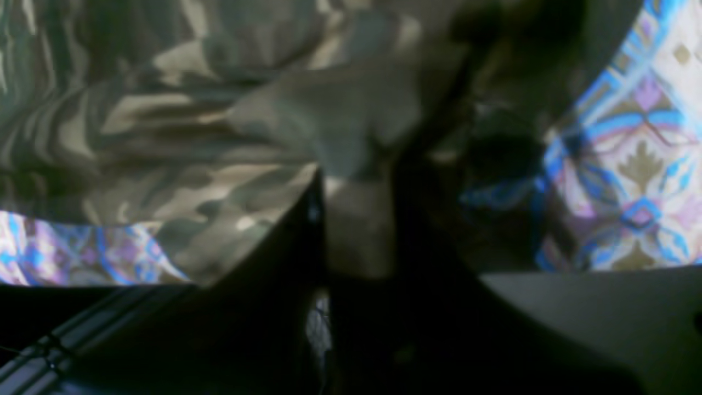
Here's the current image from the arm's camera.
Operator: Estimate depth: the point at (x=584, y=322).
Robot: The point at (x=584, y=322) sits about 14.3cm away.
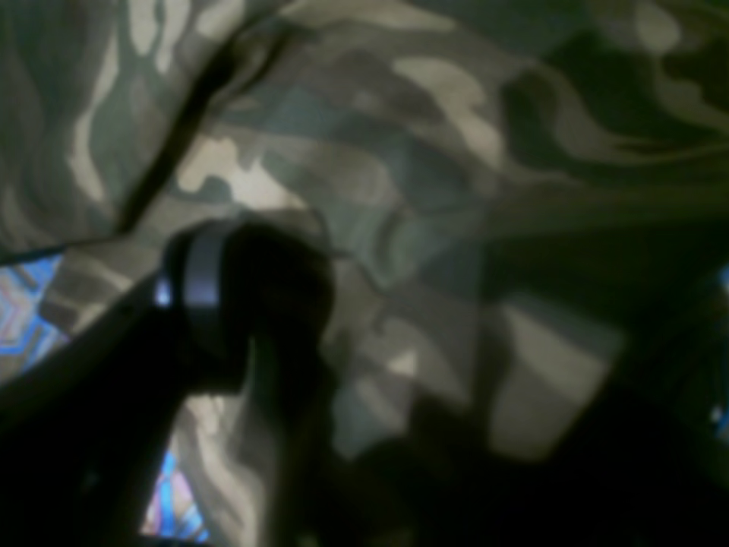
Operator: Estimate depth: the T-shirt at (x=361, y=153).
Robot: The T-shirt at (x=361, y=153) sits about 9.9cm away.
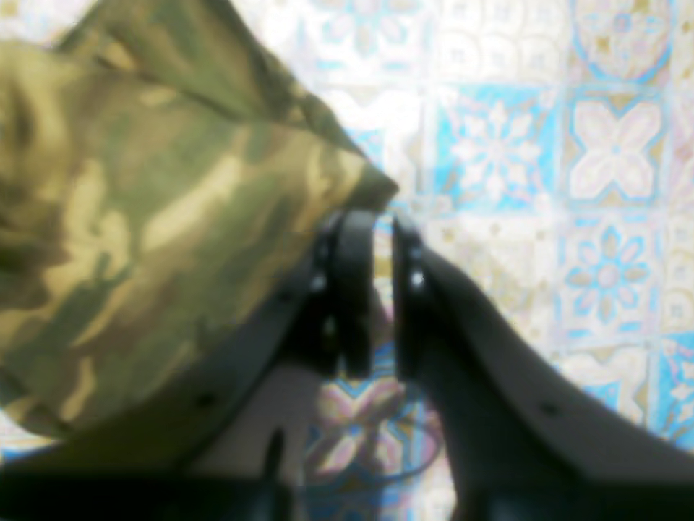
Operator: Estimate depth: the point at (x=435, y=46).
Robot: The point at (x=435, y=46) sits about 23.6cm away.
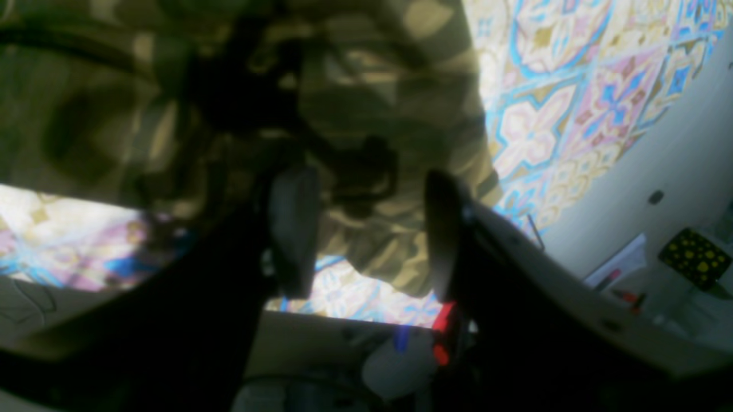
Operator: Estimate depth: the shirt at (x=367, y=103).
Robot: The shirt at (x=367, y=103) sits about 16.1cm away.
